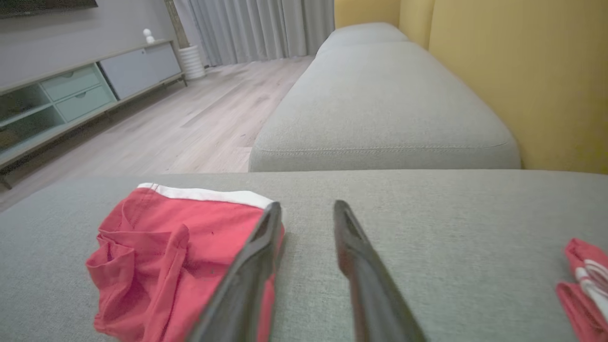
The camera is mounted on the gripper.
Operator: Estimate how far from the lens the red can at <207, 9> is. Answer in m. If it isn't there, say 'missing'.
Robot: missing
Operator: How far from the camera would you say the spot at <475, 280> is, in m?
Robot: about 0.18 metres
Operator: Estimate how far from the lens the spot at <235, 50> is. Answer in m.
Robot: about 3.33 metres
